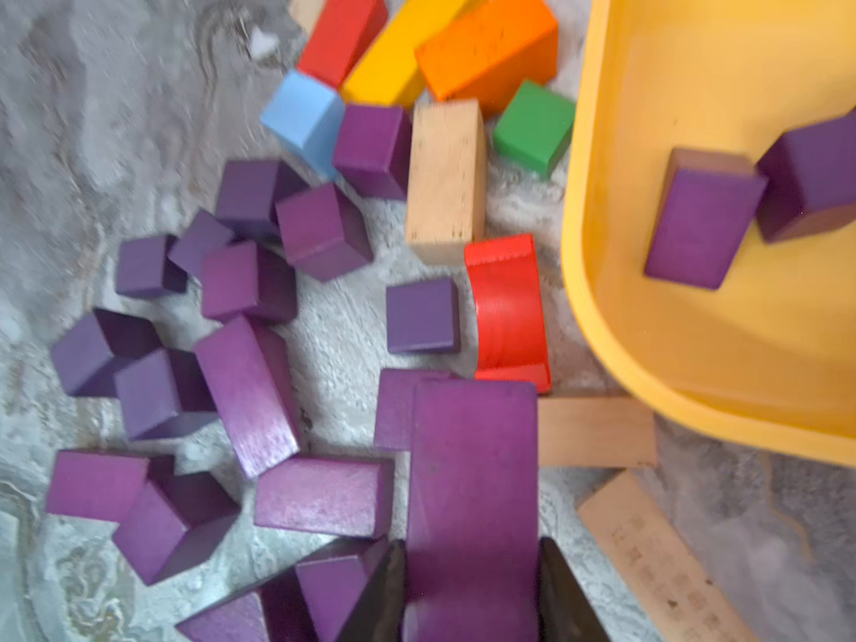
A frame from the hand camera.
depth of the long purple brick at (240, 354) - 175 mm
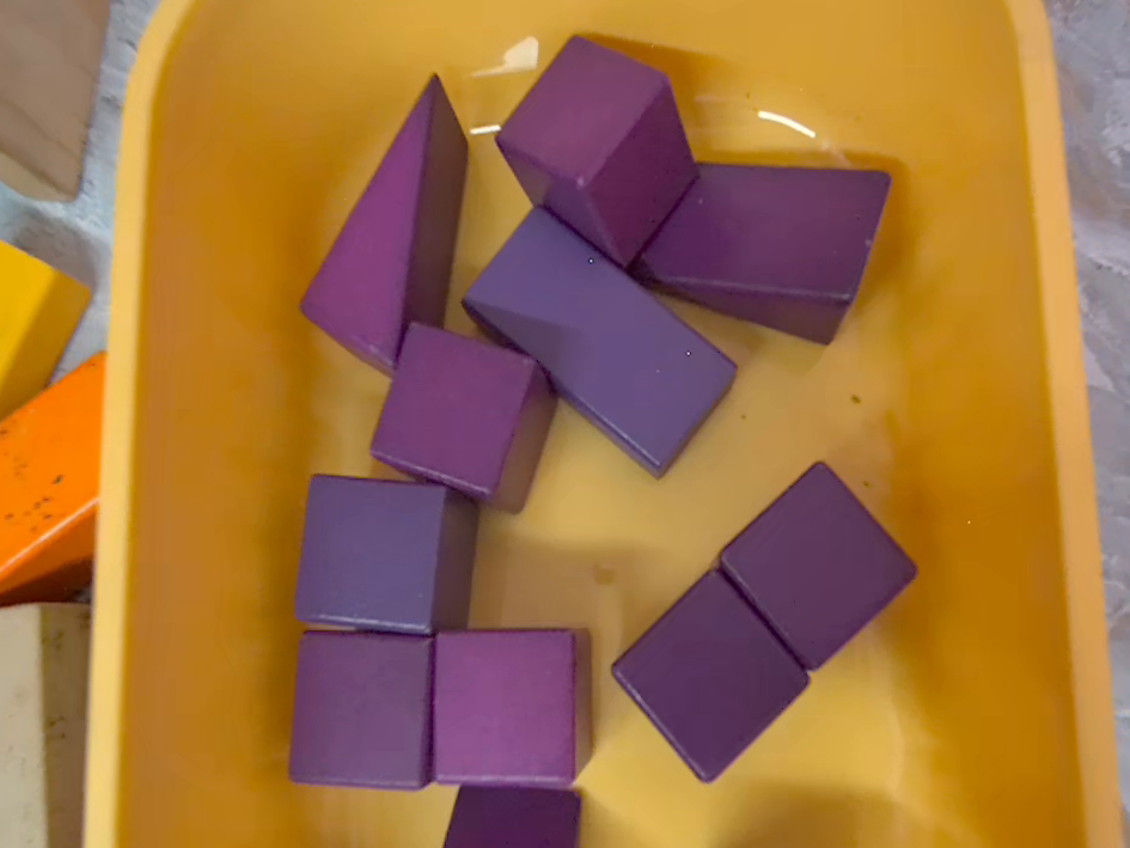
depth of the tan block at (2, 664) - 177 mm
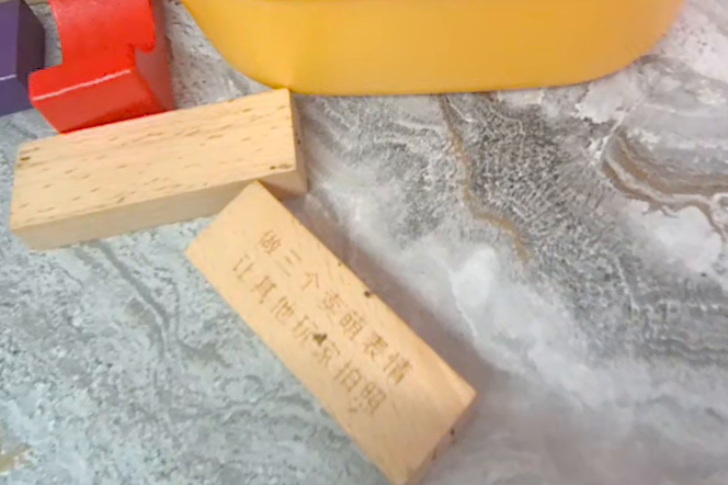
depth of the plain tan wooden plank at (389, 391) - 161 mm
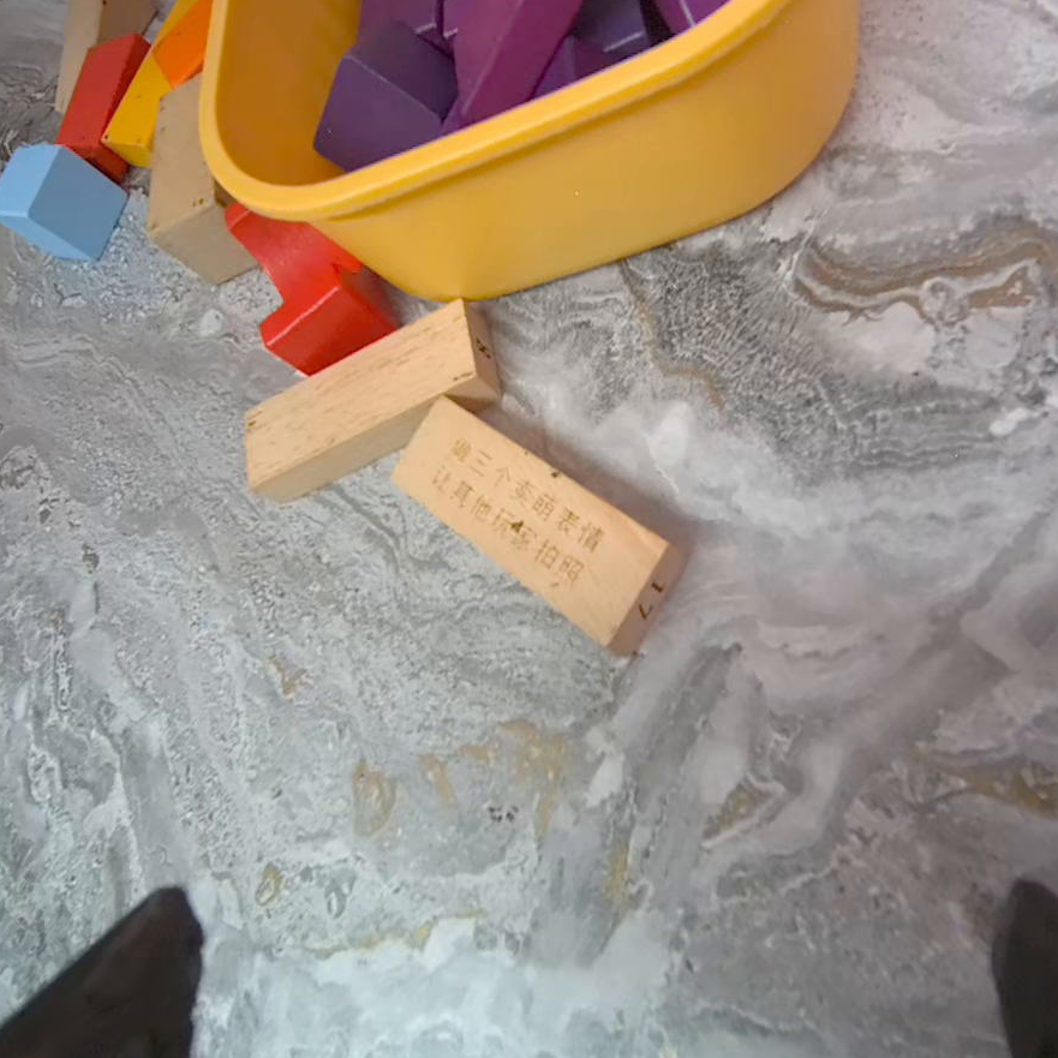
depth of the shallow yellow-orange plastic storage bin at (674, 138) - 168 mm
